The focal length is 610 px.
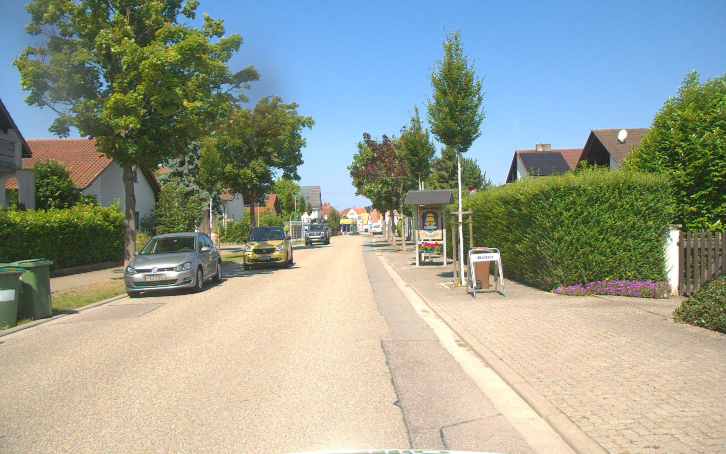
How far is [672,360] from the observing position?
21.4 ft

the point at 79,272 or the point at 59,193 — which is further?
the point at 59,193

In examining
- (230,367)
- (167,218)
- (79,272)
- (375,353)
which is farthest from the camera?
(167,218)

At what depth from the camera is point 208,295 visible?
14.3 metres

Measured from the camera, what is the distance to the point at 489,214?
17914 mm

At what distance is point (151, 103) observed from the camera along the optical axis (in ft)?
59.4

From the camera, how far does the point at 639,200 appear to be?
12.8 metres

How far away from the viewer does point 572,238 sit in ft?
41.8

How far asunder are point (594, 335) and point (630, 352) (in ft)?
3.85

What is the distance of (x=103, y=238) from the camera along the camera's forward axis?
1013 inches

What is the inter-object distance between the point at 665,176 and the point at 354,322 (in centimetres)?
926

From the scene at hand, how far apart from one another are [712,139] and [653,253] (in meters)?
3.31

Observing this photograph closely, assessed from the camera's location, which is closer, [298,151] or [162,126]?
[162,126]

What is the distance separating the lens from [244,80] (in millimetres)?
18267

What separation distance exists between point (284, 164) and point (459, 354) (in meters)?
38.6

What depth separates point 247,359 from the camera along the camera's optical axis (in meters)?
6.99

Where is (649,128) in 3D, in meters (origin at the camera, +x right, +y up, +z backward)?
(7.01, 2.25, -15.22)

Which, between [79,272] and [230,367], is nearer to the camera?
[230,367]

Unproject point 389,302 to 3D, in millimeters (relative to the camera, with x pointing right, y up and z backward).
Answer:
(422, -1534, -12438)

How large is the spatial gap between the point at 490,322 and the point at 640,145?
27.0ft

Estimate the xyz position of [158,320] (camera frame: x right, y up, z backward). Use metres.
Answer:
(-3.59, -1.59, -10.43)

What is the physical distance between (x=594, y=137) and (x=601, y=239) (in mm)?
42528

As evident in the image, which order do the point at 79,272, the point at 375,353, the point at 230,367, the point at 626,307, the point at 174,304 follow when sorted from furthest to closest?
1. the point at 79,272
2. the point at 174,304
3. the point at 626,307
4. the point at 375,353
5. the point at 230,367
